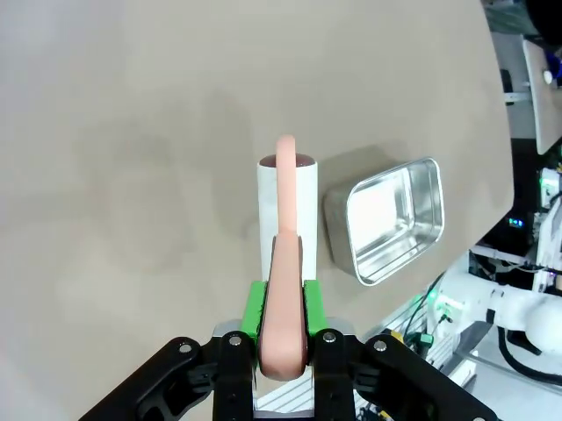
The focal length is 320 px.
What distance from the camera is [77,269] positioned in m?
0.251

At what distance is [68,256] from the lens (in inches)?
9.65

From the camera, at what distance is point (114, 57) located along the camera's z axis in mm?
243

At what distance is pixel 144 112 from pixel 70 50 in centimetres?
9.9

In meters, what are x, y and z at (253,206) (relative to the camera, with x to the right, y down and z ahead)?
(-0.028, -0.009, 0.335)

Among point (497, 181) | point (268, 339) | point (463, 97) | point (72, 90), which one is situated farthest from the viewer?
point (497, 181)

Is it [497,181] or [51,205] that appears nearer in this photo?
[51,205]

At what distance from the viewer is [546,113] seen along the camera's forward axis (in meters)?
1.253

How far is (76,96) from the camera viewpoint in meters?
0.231

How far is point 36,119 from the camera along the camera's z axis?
215 millimetres

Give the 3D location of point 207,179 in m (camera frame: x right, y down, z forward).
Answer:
(-0.071, -0.035, 0.306)

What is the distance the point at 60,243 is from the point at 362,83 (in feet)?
1.307

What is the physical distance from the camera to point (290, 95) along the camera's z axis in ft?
1.117

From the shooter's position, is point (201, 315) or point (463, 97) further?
point (463, 97)

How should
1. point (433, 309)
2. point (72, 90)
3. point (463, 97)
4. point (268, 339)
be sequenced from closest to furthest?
point (268, 339) < point (72, 90) < point (463, 97) < point (433, 309)

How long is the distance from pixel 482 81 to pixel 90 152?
0.756 metres

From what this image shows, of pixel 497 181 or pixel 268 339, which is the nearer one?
pixel 268 339

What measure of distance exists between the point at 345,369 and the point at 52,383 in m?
0.325

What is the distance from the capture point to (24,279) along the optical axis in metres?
0.223

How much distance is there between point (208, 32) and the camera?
0.931ft

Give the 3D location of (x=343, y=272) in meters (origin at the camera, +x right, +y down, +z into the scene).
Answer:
(0.084, 0.076, 0.413)

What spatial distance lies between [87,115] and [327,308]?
35.9cm

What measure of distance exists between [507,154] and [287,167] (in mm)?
783
